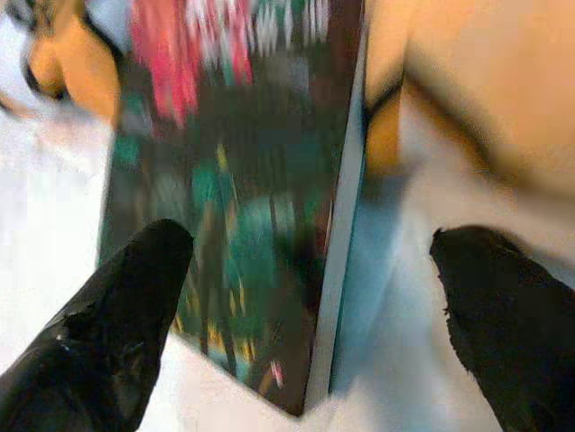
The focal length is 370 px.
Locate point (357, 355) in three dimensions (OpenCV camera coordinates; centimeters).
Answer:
(2.2, 4.5, 11.7)

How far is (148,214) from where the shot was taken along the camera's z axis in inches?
6.13

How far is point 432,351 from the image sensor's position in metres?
0.10

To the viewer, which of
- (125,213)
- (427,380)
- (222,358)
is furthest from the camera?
(125,213)

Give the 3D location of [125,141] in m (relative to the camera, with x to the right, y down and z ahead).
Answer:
(-0.077, -0.035, 0.173)

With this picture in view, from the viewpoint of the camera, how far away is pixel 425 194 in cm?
10.8

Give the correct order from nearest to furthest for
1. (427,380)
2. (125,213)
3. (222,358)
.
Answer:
1. (427,380)
2. (222,358)
3. (125,213)

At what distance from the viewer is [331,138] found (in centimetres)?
10.0

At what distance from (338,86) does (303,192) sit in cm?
3.1

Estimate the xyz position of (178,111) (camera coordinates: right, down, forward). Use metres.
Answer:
(-0.044, -0.042, 0.148)

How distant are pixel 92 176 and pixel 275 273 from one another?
17.2 centimetres

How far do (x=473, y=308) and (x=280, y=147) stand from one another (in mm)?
67

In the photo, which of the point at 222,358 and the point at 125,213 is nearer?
the point at 222,358

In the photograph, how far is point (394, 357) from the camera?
4.33 inches

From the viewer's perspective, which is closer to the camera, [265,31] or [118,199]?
[265,31]

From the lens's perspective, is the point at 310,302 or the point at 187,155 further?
the point at 187,155

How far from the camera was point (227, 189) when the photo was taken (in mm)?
129

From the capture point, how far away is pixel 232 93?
12.7 cm

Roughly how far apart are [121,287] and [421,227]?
82 millimetres

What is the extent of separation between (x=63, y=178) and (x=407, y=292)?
241mm

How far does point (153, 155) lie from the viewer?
0.16 metres

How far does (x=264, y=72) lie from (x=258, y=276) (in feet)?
0.21

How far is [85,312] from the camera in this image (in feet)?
0.20
